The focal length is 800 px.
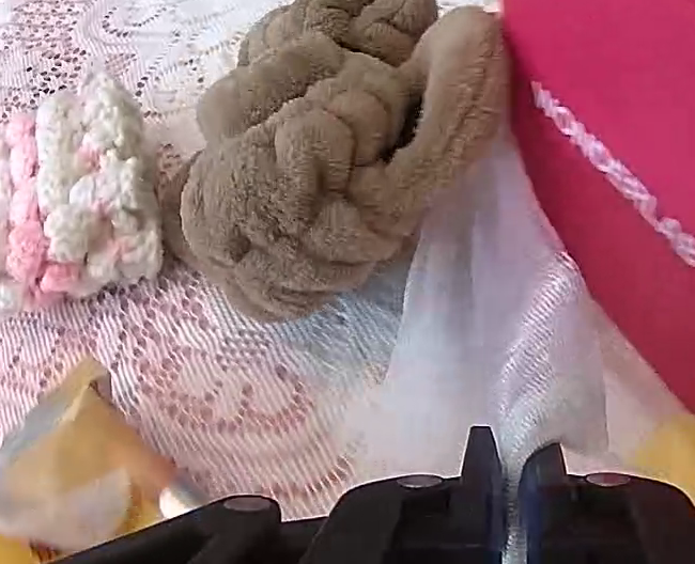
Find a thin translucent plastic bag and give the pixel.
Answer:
(508, 313)

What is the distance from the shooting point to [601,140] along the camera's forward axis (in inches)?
7.07

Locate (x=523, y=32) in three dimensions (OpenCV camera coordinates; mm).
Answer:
(43, -63, 192)

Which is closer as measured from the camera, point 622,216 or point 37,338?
point 622,216

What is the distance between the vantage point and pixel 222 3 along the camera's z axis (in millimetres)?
357

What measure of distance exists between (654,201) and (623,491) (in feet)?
0.30

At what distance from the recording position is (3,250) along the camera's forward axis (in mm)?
247

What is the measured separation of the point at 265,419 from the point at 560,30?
0.13 metres

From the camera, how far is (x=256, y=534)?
0.09 metres

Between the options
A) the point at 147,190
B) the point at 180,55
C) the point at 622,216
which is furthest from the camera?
the point at 180,55

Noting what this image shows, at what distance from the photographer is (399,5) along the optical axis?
0.25 m

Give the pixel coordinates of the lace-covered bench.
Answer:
(16, 78)

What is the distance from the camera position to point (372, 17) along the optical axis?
244mm

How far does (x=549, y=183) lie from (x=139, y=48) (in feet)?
0.71

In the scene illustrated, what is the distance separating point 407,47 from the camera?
0.24m

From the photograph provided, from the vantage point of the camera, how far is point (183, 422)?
0.23 metres

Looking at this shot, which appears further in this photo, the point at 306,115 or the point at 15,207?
the point at 15,207

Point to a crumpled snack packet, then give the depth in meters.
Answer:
(53, 495), 0.177 meters

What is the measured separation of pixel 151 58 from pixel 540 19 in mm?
213

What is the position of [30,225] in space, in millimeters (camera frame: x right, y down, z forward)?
(-104, -17, 246)
